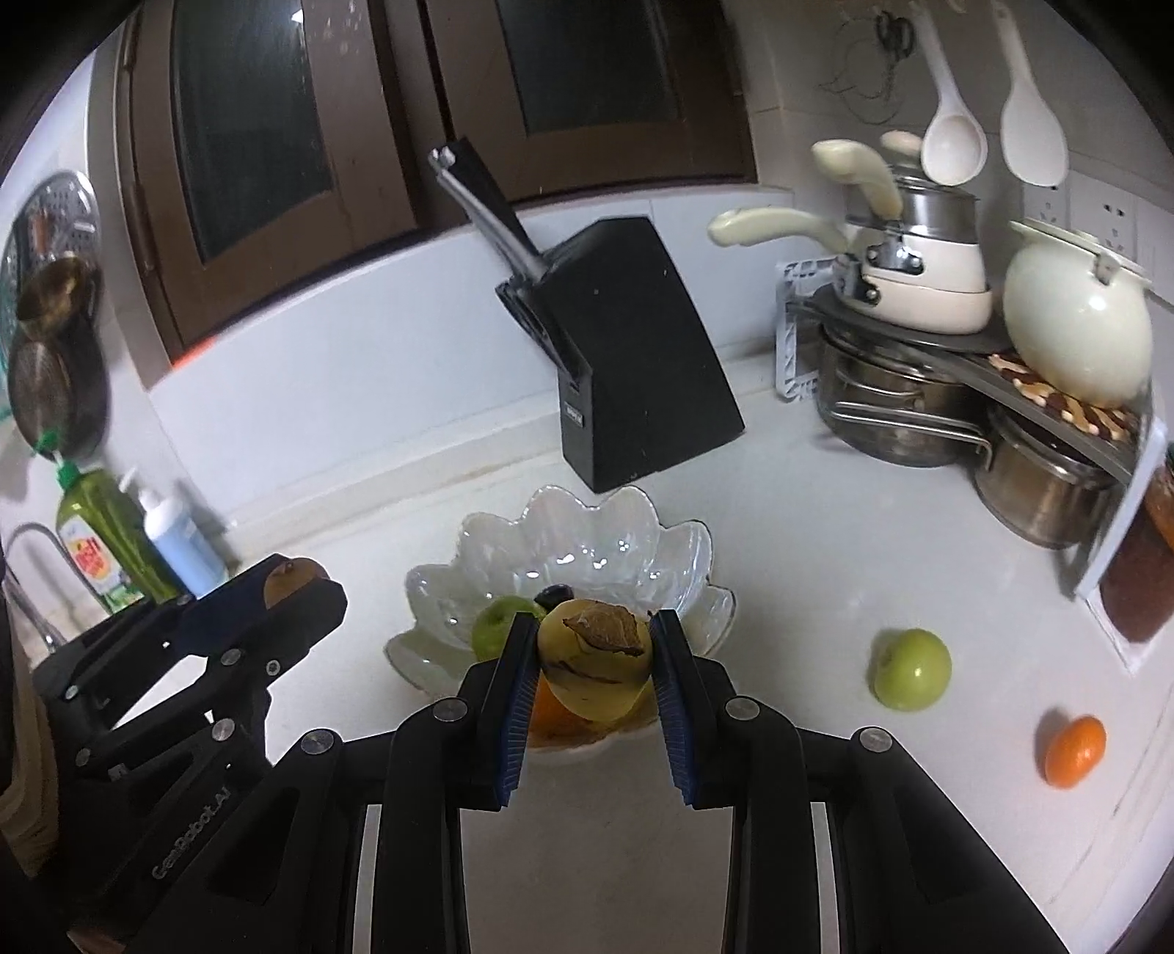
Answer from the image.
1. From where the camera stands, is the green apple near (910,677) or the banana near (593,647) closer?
The banana.
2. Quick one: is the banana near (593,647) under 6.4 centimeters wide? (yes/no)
Yes
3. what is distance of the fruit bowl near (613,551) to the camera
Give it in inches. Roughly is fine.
Maybe 12 inches.
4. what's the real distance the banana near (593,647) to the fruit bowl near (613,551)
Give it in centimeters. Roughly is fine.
Estimated: 21 centimeters.
